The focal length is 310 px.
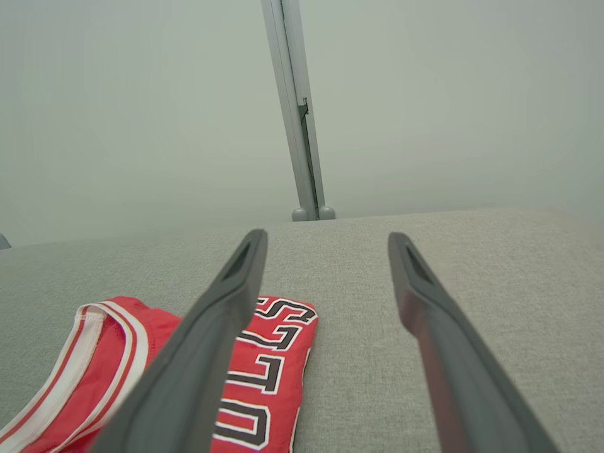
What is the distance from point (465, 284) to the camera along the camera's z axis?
293 millimetres

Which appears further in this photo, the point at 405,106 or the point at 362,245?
the point at 405,106

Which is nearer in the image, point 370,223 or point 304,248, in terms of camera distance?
point 304,248

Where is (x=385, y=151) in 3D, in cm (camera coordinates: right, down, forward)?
(18.4, -16.6, 65.8)

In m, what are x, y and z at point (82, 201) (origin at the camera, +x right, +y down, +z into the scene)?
(-0.592, -0.068, 0.874)

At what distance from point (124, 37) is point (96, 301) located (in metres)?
0.546

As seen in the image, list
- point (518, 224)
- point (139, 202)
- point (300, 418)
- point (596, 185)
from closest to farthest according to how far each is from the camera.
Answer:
point (300, 418) < point (518, 224) < point (596, 185) < point (139, 202)

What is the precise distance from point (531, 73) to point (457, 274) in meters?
0.482

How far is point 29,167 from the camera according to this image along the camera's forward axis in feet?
2.762

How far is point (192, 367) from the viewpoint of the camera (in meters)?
0.064

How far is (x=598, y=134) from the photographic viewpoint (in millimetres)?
549

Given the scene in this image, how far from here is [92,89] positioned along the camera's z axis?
70.1 cm

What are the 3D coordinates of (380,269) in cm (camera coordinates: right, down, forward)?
(8.7, 4.7, 33.4)

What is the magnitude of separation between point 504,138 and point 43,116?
1.045m

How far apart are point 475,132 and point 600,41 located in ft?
0.828

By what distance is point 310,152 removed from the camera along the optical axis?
70.6 cm

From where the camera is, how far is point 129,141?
29.66 inches

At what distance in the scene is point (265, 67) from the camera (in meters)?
0.613

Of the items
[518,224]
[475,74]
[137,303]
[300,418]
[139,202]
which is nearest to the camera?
[300,418]

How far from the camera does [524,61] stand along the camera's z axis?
1.697 feet

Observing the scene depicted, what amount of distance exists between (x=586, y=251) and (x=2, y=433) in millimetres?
562

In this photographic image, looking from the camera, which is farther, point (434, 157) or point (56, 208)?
point (56, 208)

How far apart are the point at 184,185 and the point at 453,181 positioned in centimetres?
64.6
